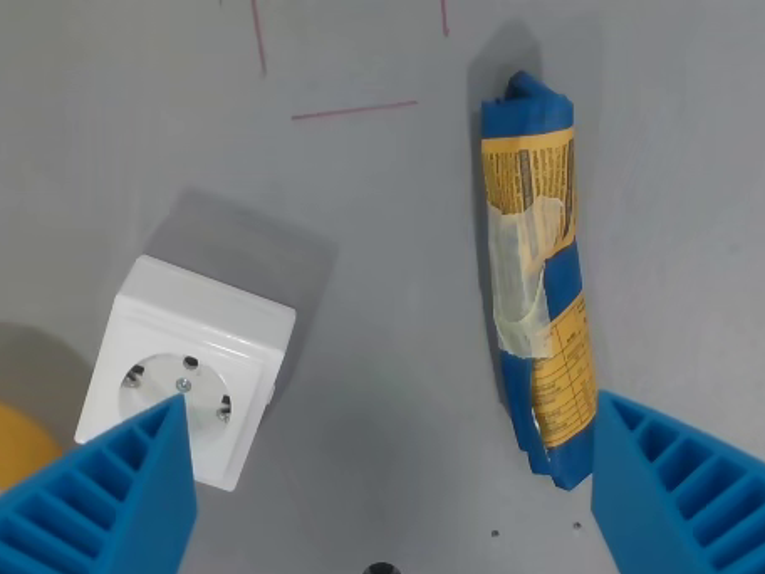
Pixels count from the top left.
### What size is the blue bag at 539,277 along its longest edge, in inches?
6.1

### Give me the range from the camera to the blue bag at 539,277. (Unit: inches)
14.3

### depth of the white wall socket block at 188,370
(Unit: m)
0.373

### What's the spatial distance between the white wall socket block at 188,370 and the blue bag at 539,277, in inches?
5.2

